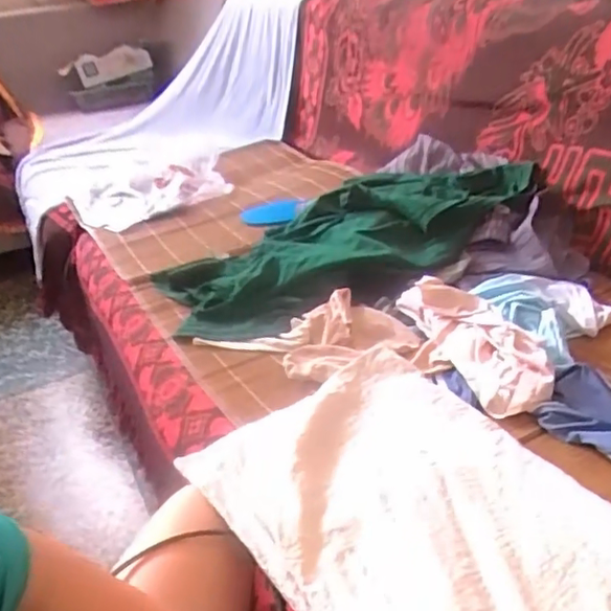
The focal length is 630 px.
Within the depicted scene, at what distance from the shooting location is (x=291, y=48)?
1518 mm

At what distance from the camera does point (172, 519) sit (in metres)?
0.60

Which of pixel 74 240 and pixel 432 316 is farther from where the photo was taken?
pixel 74 240

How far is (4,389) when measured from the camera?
5.252 feet

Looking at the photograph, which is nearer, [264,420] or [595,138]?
[264,420]

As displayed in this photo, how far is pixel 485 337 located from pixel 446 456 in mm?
187

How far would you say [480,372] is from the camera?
0.74 meters

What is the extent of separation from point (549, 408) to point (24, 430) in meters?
1.20

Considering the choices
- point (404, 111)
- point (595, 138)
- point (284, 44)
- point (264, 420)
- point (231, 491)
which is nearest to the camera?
point (231, 491)

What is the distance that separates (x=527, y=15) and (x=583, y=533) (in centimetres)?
78.7

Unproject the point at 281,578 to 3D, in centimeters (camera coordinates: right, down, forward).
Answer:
(-2.0, 23.1, 52.4)

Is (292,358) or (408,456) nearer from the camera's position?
(408,456)

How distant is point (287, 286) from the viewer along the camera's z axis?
934mm

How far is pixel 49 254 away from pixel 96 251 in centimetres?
30.2

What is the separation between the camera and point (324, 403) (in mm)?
717

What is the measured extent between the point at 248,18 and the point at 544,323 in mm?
1220

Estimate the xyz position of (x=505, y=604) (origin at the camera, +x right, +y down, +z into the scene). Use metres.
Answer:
(0.158, 0.236, 0.481)

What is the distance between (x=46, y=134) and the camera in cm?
223.8

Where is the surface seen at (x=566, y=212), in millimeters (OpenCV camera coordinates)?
(401, -141, 960)

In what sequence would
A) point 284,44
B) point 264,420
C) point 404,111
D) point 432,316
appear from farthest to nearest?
point 284,44, point 404,111, point 432,316, point 264,420

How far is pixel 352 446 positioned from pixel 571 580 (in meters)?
0.25

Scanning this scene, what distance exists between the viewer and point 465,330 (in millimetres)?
790

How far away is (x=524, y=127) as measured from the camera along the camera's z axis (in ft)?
3.33
